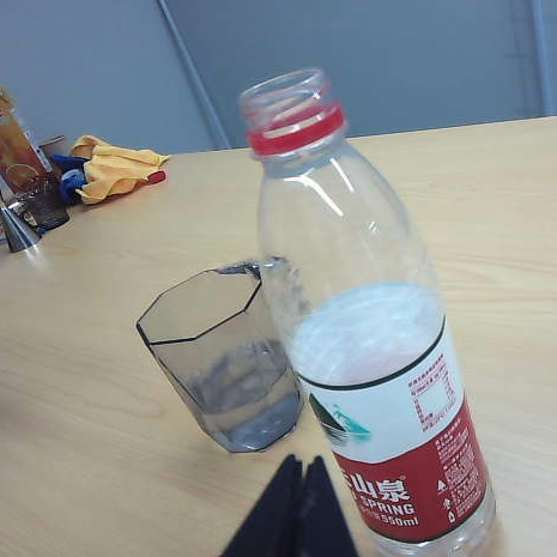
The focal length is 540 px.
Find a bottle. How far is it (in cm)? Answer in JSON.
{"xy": [346, 270], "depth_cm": 18.2}
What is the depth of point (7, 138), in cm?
94.2
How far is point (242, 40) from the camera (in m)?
2.313
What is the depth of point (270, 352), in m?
0.333
